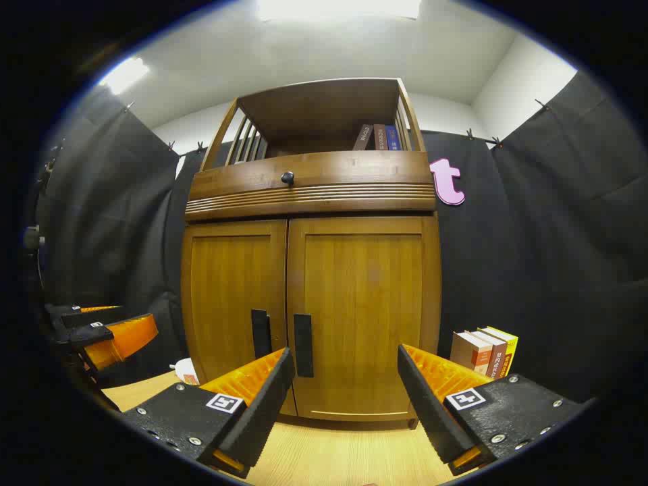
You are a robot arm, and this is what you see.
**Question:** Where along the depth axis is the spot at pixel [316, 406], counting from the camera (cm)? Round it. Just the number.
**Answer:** 35

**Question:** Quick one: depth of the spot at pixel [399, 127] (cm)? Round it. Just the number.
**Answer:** 66

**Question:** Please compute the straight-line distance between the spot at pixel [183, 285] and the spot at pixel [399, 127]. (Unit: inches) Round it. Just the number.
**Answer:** 35

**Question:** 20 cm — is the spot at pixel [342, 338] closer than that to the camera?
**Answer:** No

